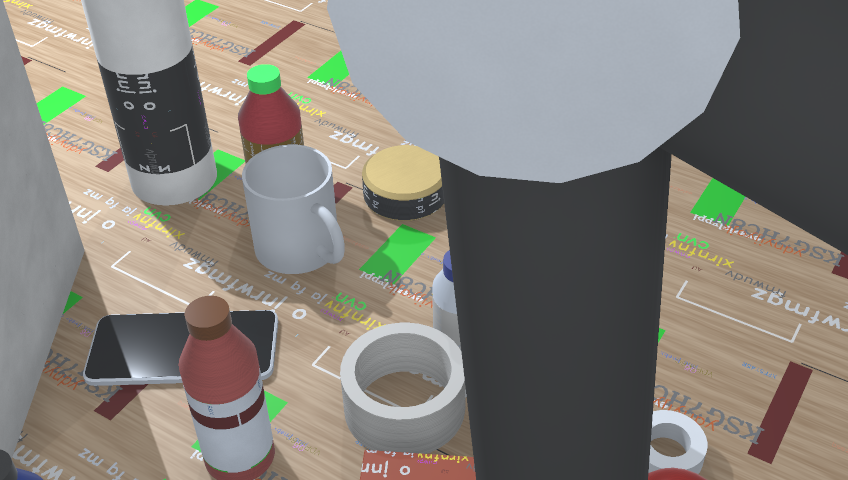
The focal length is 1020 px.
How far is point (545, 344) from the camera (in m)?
0.377
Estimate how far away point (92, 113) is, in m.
1.146
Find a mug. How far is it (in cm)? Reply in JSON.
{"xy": [296, 220], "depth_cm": 90.8}
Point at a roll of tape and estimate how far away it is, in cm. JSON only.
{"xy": [400, 356], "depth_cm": 85.0}
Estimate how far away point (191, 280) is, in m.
0.947
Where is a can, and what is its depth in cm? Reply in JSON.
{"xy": [403, 183], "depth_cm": 99.2}
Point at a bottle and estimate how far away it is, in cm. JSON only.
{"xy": [225, 393], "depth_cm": 71.1}
